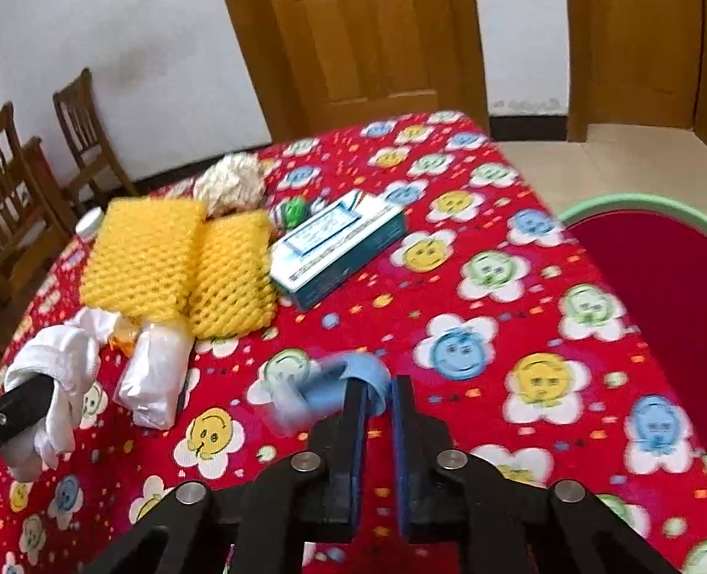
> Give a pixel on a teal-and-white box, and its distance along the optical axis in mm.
[339, 245], 221 mm
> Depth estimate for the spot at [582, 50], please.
~1049 mm
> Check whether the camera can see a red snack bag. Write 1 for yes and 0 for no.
0
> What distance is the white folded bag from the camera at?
~180 mm
